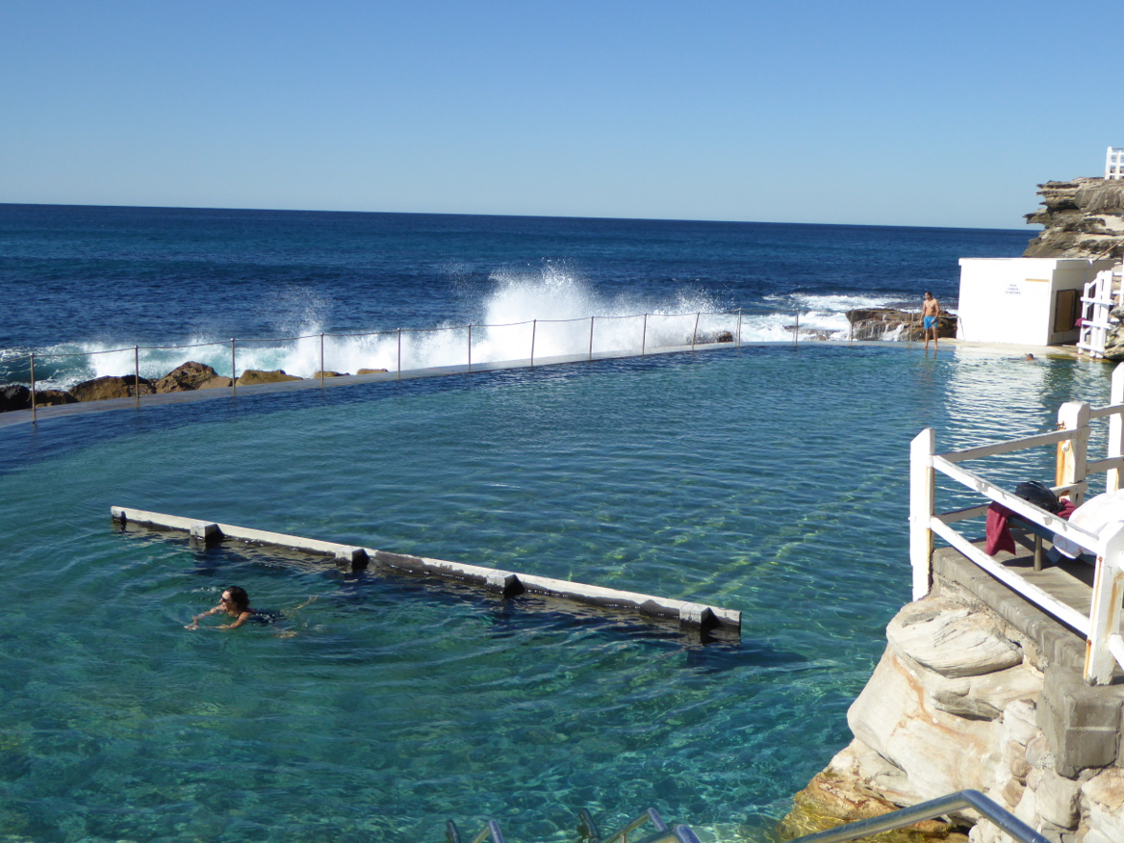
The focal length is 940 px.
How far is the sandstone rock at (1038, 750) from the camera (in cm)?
483.2
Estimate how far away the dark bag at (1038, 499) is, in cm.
625.8
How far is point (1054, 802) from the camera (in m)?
4.656
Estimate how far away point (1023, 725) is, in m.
5.043
